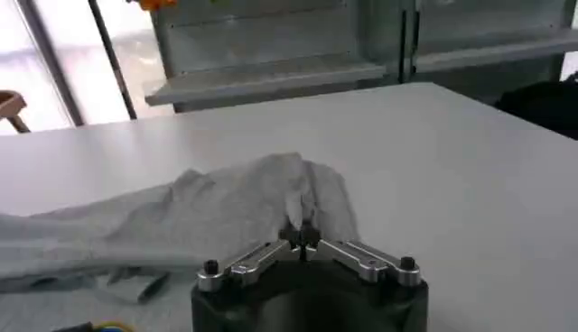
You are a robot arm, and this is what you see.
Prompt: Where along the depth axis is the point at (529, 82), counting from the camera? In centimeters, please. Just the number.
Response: 150.0

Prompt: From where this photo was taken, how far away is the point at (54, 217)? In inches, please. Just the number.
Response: 11.6

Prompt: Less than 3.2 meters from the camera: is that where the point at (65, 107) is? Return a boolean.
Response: true

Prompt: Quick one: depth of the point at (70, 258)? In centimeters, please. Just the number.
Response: 23.3

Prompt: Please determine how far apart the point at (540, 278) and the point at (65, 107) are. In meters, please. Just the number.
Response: 2.166

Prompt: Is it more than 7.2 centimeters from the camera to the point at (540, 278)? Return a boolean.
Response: true

